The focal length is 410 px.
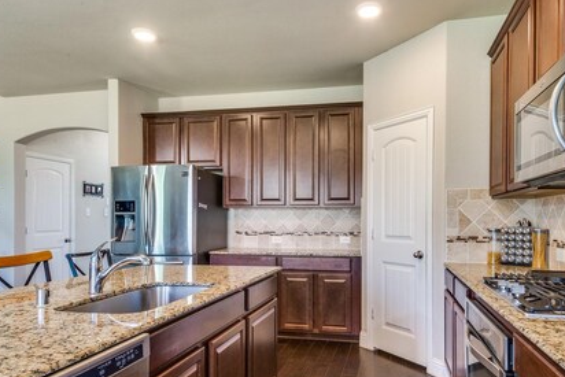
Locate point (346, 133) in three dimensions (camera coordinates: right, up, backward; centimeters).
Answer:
(64, 53, -404)

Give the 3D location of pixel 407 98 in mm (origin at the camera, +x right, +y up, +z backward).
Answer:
(1018, 718, -3271)

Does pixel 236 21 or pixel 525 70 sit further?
pixel 236 21

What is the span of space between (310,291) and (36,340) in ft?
9.55

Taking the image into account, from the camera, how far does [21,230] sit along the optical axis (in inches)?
200

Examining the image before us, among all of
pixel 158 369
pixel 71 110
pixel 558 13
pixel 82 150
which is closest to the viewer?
pixel 158 369

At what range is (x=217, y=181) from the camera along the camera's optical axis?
440cm

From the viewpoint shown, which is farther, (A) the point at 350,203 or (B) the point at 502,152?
(A) the point at 350,203

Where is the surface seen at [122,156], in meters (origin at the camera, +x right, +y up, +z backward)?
(-1.62, 0.30, -4.33)

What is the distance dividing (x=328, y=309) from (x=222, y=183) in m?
1.76

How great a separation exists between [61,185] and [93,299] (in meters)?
4.88

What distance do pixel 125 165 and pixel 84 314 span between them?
3.14m

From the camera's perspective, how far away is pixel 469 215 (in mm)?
2850

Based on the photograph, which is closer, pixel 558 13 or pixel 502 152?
pixel 558 13

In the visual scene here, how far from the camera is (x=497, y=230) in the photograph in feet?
9.00

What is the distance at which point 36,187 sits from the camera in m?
5.55

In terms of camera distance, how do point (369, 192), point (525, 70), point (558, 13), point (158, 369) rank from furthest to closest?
point (369, 192)
point (525, 70)
point (558, 13)
point (158, 369)

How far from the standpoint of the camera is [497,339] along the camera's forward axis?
1.41 meters

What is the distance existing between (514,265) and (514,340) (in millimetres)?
1453

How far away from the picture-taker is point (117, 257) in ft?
13.2

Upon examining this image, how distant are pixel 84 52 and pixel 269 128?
1.75 m

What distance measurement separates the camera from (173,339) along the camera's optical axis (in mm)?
1418

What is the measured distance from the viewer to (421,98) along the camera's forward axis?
3140 millimetres
